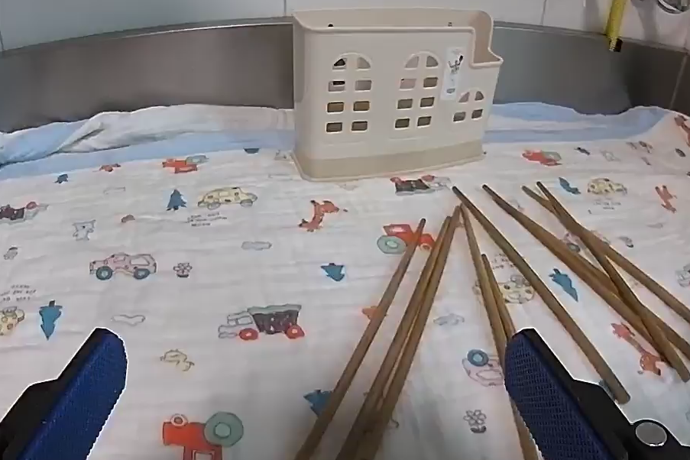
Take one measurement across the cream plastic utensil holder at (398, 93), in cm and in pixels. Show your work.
Physical span ~ 15.3 cm
Edges: (396, 9), (397, 172)
Span in pixels = sqrt((397 - 396)**2 + (172 - 9)**2) = 163 px
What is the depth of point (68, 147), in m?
0.462
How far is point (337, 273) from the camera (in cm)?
33.2
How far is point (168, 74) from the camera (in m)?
0.471
